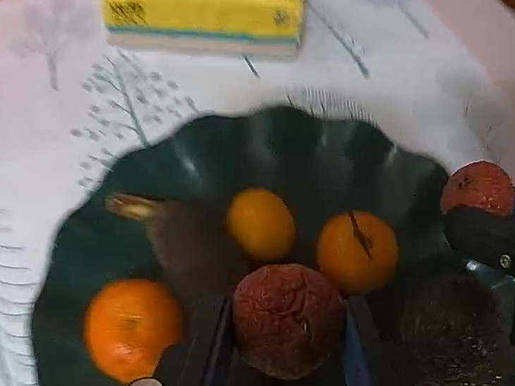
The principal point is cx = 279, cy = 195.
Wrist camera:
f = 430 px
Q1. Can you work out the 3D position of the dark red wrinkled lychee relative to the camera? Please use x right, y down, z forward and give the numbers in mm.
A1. [2, 31, 101]

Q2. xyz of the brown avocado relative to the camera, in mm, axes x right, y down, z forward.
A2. [70, 53, 154]

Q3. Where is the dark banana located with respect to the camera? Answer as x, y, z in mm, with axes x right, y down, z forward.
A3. [-38, 19, 182]

